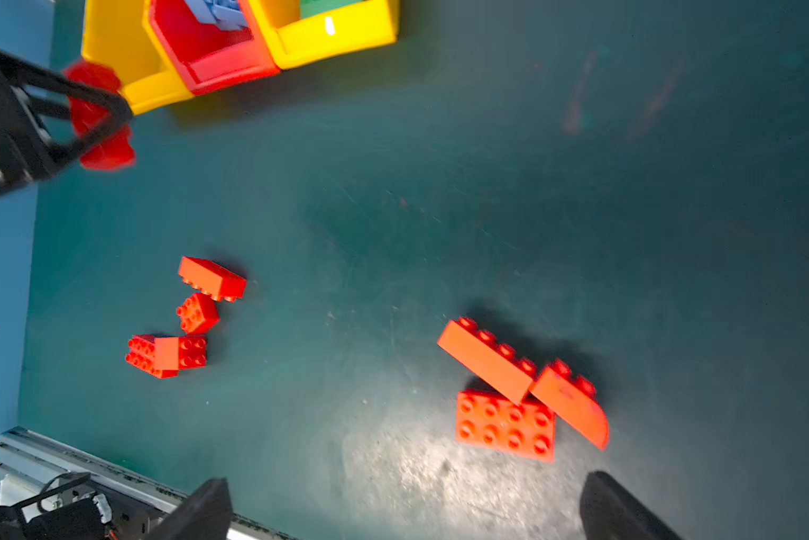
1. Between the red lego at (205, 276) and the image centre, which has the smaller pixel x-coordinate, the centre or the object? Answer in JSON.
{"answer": "the object"}
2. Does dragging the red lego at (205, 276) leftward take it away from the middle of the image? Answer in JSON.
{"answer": "yes"}
